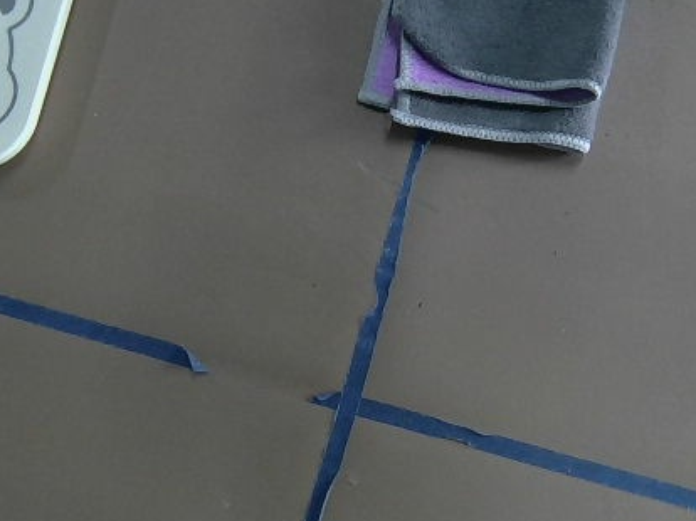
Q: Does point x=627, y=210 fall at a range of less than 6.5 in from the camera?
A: nope
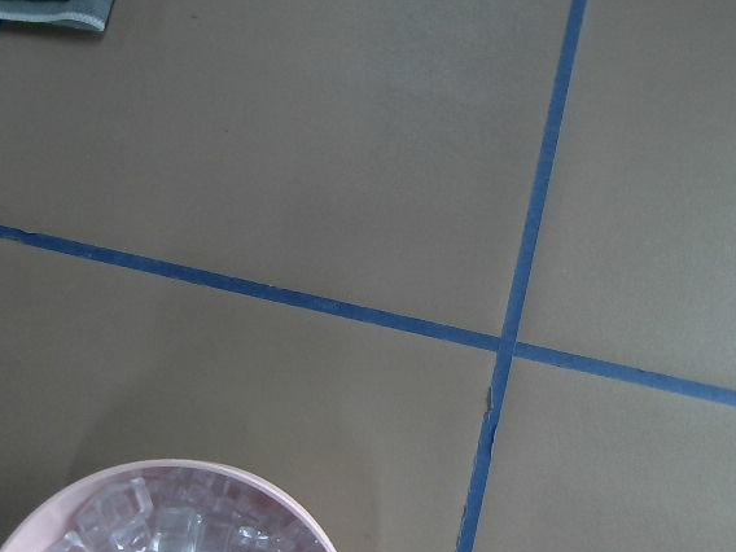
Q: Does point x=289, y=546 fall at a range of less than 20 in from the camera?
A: yep
